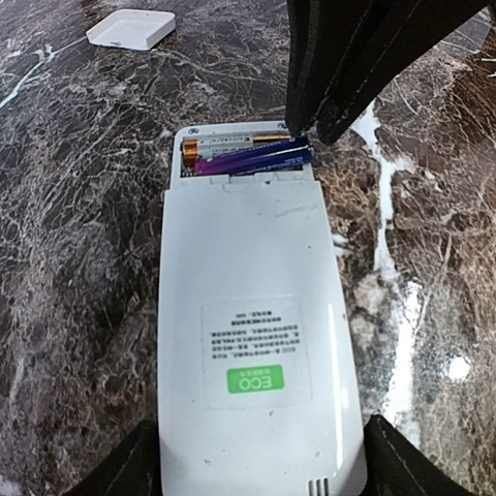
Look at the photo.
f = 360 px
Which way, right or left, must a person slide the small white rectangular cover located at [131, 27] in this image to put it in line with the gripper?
Right

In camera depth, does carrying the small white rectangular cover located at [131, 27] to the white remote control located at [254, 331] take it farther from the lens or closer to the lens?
Closer

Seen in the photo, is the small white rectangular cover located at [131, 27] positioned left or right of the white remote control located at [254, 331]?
Left

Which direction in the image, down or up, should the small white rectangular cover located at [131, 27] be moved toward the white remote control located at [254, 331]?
Down

